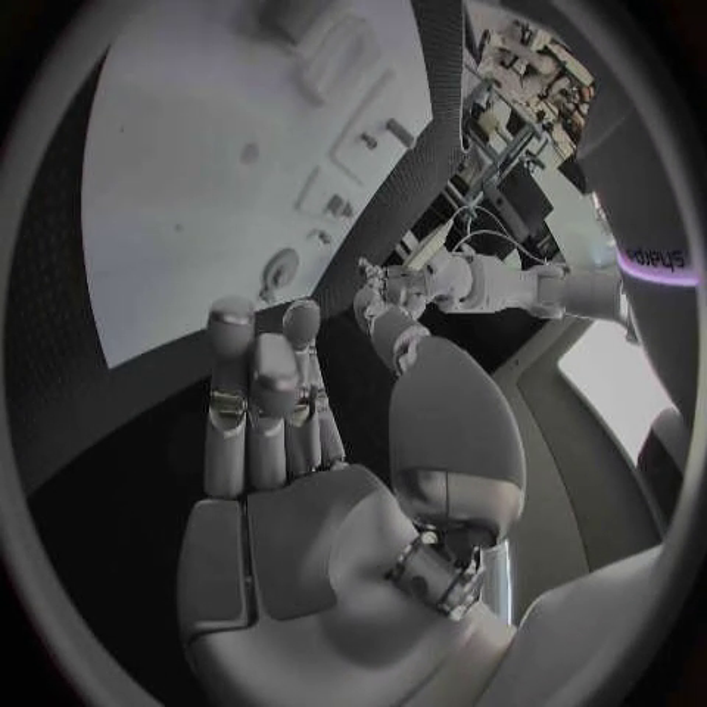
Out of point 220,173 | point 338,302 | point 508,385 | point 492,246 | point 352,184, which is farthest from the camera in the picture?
point 508,385

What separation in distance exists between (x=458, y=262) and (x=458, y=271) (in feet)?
0.05

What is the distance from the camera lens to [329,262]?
402 mm

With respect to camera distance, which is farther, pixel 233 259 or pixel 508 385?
pixel 508 385

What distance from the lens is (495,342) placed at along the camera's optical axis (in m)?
2.47

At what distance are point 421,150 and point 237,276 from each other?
38.9cm

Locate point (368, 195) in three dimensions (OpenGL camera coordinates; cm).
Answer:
(3.6, 22.4, -30.7)

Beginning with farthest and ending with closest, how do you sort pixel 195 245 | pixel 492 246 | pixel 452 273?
pixel 492 246, pixel 452 273, pixel 195 245

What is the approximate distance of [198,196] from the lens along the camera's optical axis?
0.384 ft

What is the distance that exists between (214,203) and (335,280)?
381 millimetres

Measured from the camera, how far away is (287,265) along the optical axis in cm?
26.8

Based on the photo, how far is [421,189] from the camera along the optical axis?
450mm

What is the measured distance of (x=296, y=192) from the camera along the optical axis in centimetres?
19.7

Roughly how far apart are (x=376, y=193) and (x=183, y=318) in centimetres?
35.5

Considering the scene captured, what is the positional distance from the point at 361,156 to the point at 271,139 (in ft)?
0.44

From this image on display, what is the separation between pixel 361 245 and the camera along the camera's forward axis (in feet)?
1.51

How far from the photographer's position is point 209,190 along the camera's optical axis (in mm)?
122

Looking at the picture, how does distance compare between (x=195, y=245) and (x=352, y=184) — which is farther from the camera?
(x=352, y=184)

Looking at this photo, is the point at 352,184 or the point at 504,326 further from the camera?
the point at 504,326

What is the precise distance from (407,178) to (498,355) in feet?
9.82

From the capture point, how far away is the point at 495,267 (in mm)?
332

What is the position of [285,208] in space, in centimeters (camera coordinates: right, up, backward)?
(-7.5, 13.8, -20.4)

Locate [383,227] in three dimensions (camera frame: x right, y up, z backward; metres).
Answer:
(0.093, 0.267, -0.479)
